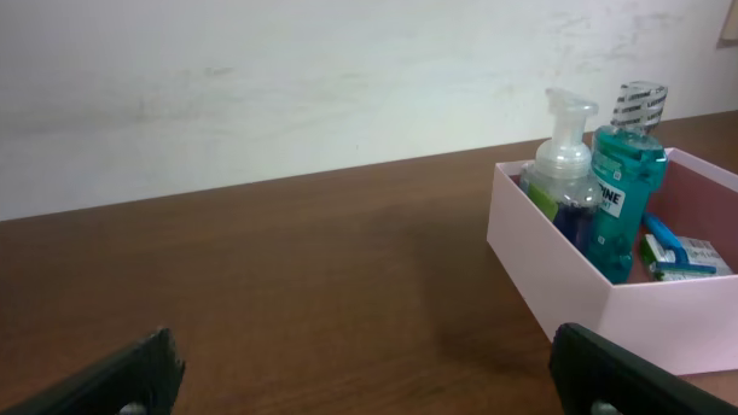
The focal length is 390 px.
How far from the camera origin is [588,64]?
66.9cm

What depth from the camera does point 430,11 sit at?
56.7 centimetres

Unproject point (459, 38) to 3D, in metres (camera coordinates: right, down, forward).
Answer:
(0.138, -0.258, 0.594)

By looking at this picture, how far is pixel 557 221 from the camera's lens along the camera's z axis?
32.4cm

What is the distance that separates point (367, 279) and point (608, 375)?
32.3 cm

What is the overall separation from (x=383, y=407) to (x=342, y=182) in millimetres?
371

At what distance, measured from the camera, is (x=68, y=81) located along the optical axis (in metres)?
0.495

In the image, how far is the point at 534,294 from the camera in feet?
1.081

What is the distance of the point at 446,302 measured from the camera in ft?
1.165

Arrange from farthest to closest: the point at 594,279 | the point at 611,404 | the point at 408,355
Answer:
the point at 408,355 → the point at 594,279 → the point at 611,404

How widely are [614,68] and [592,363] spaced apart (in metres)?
0.770

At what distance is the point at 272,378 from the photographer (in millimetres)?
295

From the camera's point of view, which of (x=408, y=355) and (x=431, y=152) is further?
(x=431, y=152)

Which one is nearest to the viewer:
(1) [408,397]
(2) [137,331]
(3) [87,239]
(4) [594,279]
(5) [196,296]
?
(4) [594,279]

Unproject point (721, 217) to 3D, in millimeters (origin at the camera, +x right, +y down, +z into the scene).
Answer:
(325, 9, 357)

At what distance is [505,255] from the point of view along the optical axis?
387 mm

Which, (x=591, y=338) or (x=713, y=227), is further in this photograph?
(x=713, y=227)

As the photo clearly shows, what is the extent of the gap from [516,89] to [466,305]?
1.469 feet

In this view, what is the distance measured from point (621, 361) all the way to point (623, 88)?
30.6 cm

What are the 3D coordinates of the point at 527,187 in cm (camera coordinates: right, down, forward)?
(14.1, -1.8, 35.0)

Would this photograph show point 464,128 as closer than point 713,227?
No

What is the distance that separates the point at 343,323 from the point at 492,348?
0.124m

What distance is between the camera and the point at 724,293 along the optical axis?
235 mm
